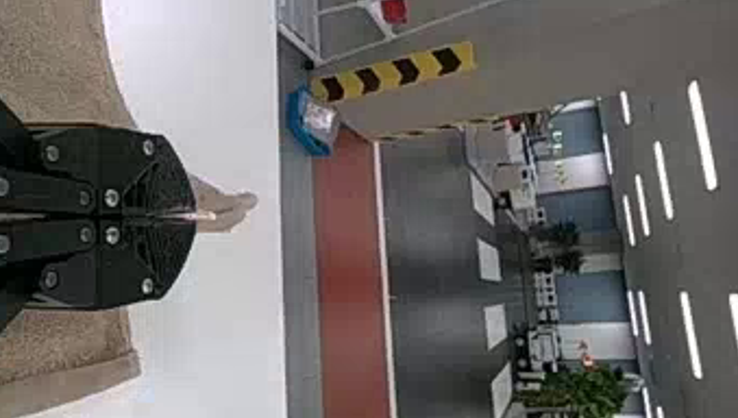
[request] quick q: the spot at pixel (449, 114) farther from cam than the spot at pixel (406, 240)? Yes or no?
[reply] no
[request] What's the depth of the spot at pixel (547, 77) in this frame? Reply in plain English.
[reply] 2.30 m or so.
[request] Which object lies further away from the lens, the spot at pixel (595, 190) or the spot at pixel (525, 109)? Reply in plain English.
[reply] That would be the spot at pixel (595, 190).
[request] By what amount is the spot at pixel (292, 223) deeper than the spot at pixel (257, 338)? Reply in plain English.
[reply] Around 1.71 m deeper.
